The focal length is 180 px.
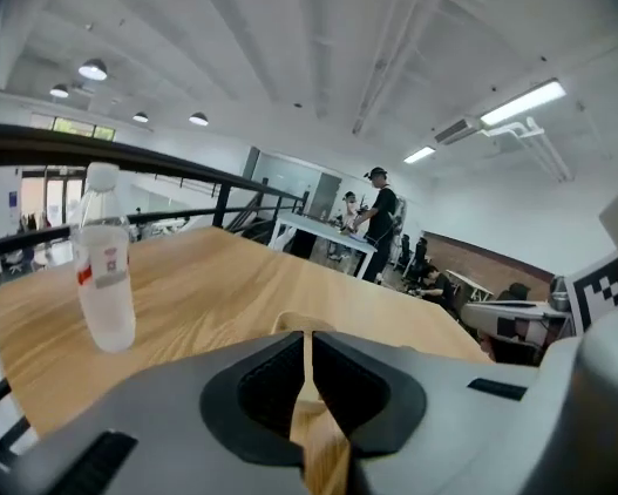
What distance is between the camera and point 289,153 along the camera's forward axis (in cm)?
466.6

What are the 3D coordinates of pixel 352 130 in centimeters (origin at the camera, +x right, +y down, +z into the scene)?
(119.1, -324.1, 428.4)

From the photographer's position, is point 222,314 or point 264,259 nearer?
point 222,314

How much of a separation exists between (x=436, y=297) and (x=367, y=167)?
3.847 metres

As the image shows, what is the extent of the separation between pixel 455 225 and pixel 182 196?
754.2cm

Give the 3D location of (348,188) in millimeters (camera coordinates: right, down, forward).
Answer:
(1200, -1795, 5104)

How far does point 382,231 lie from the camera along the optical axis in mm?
2019

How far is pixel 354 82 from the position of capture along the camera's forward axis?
2.449 m

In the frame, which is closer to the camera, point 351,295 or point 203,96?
point 351,295

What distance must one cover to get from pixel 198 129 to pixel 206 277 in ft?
20.387

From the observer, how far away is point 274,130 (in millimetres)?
4447

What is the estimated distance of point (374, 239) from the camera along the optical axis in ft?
6.765

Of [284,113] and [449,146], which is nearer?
[449,146]

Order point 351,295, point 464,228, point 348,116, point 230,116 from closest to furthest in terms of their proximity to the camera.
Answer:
point 351,295
point 464,228
point 348,116
point 230,116

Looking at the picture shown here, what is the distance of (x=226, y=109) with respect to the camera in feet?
13.604

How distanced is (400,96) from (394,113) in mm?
554

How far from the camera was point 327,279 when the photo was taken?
2.031 feet

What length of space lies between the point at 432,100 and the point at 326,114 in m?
2.776

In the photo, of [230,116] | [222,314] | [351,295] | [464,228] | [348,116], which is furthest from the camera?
[230,116]

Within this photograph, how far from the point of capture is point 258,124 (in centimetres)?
438.7

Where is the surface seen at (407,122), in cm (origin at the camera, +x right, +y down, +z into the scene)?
(203.9, -260.5, 292.2)

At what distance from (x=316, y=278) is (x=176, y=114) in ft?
22.942

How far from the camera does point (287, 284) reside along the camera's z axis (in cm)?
49.5
